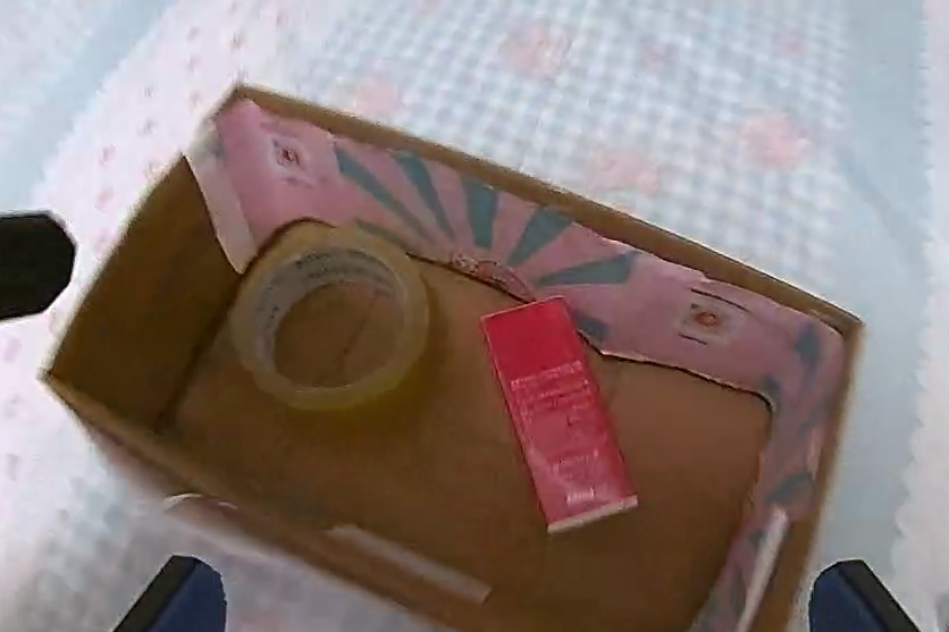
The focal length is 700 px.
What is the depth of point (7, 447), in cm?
32.3
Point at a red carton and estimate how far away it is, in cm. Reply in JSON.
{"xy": [562, 411], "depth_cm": 29.1}
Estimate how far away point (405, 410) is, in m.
0.326
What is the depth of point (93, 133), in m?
0.403
